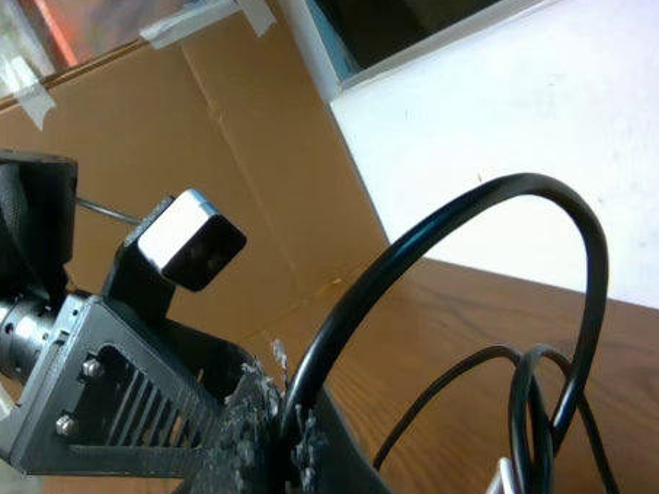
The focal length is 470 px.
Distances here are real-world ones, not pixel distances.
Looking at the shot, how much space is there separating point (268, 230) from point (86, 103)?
1.354 feet

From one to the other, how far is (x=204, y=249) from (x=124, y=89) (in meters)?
0.727

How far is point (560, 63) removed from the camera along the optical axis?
1.704 ft

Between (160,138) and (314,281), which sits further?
(314,281)

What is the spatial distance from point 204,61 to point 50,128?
0.307 meters

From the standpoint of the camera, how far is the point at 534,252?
2.277 ft

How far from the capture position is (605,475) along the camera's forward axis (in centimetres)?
40.9

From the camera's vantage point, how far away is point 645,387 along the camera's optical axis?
478 mm

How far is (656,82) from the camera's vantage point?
1.478 ft

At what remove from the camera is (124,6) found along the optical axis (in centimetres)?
81.4

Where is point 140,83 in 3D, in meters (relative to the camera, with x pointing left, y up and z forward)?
(0.349, 0.302, 0.828)

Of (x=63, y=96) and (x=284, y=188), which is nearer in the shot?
(x=63, y=96)

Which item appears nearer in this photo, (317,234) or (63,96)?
(63,96)

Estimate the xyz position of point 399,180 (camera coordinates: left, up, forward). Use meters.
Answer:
(-0.127, 0.125, 0.910)

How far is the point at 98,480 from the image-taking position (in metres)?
0.688

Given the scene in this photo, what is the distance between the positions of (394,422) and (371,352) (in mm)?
166

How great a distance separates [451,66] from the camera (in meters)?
0.656

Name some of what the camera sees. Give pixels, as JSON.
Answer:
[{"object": "black cable", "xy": [396, 254]}]
